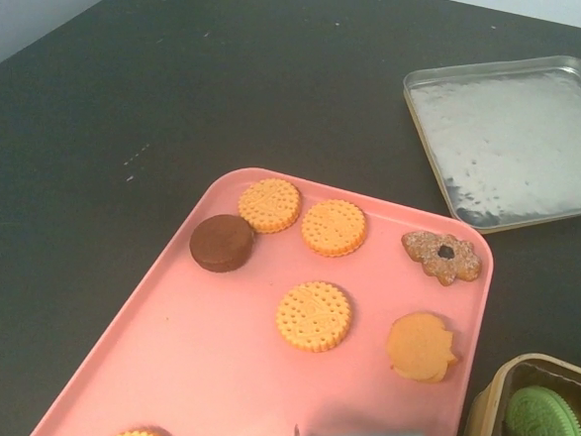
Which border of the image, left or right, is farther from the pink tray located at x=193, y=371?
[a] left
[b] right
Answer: b
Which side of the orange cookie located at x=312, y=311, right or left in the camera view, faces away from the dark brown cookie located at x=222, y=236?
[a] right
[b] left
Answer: a
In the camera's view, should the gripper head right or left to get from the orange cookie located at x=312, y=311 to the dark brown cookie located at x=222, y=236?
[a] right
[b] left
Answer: b
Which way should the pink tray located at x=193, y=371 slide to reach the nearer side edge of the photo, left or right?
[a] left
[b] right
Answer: a
